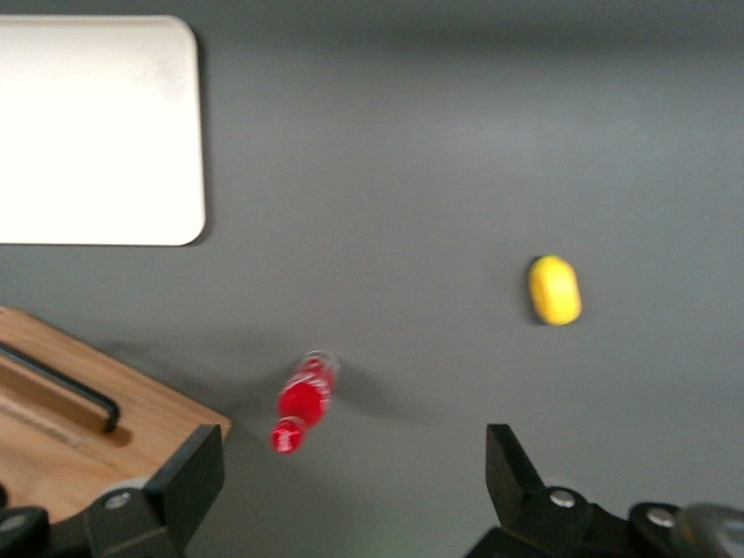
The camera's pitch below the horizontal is 80°.
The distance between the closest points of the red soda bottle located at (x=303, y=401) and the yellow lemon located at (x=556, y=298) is 25.4 cm.
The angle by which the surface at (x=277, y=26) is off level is 0°.
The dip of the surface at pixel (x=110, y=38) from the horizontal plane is 0°.
